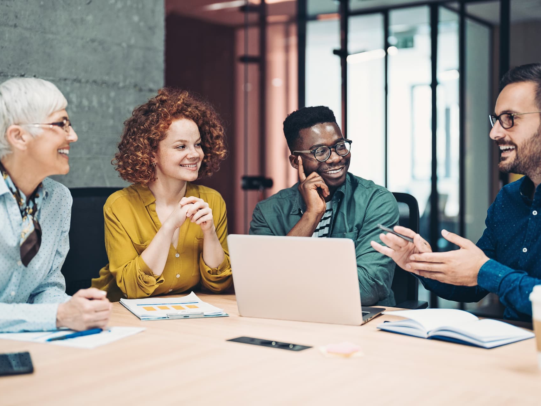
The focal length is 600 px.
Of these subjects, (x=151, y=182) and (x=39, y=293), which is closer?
(x=39, y=293)

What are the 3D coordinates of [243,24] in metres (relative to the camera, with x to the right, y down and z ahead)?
(-0.18, -1.21, 4.12)

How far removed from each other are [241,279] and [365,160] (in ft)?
8.29

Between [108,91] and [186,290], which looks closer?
[186,290]

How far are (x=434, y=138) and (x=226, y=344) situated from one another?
3.00m

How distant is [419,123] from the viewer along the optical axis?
4.58 m

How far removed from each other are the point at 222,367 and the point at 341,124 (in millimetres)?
2699

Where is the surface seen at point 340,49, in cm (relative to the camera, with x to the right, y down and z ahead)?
(44, -95, 377)

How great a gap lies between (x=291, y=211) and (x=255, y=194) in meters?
1.72

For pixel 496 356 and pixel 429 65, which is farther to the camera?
pixel 429 65

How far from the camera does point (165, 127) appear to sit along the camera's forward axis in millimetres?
2304

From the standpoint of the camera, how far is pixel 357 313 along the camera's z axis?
1620 mm

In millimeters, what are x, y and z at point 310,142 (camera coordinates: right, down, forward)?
(155, -235, 2372)

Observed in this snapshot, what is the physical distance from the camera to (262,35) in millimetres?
4078

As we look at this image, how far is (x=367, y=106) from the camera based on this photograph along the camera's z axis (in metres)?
4.06

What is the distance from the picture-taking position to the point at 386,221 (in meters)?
2.22

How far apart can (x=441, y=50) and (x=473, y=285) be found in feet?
12.5

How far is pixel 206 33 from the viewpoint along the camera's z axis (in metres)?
4.31

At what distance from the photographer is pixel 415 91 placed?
4745mm

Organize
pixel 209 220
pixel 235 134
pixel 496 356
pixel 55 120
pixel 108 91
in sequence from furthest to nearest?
pixel 235 134, pixel 108 91, pixel 209 220, pixel 55 120, pixel 496 356

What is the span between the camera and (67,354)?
4.51 feet

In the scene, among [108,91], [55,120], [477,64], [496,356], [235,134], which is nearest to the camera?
[496,356]

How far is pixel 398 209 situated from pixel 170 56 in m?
2.63
